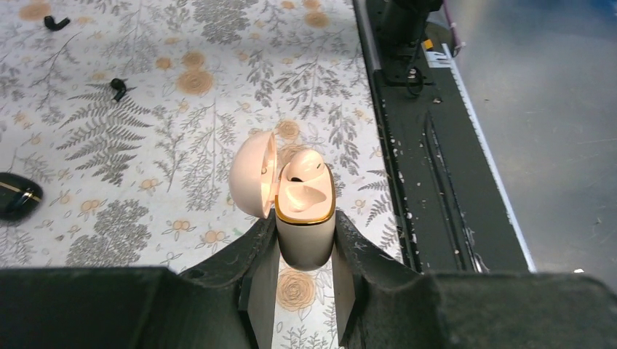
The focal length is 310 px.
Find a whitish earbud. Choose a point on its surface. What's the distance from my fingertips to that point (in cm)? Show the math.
Where the fingertips would meet: at (305, 217), depth ~ 14.9 cm
Whitish earbud: at (307, 166), depth ~ 13.1 cm
Forward = object depth - fingertip depth = 13.1 - 14.9 = -1.8 cm
Right of the fingertips ~ 0.1 cm
Down from the fingertips ~ -2.3 cm
Distance = sqrt(forward**2 + right**2 + down**2) = sqrt((-1.8)**2 + 0.1**2 + (-2.3)**2) = 2.9 cm
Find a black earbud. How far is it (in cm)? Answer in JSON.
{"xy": [54, 27], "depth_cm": 42.3}
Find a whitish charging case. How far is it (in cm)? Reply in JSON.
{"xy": [303, 200], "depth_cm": 11.8}
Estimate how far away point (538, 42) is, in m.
0.519
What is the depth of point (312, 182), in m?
0.127
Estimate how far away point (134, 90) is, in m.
0.393
